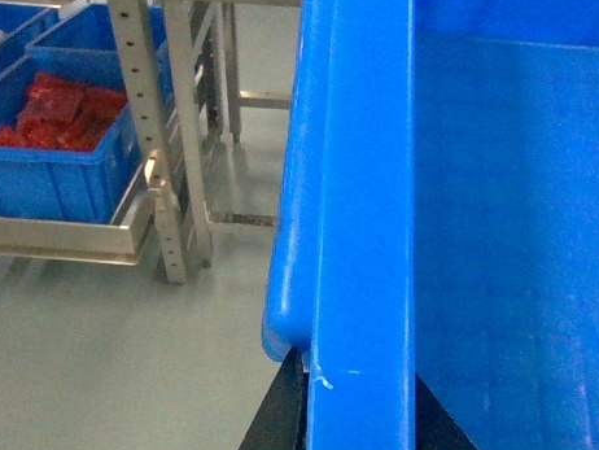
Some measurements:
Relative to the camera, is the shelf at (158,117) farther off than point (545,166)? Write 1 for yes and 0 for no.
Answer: 1
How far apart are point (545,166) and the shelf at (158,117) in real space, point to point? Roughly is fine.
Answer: 816 millimeters
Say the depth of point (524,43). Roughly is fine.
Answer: 289 millimeters
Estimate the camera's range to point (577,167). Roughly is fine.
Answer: 273 millimeters
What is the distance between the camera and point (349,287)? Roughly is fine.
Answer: 74 millimeters
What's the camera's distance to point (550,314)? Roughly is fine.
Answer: 239 millimeters
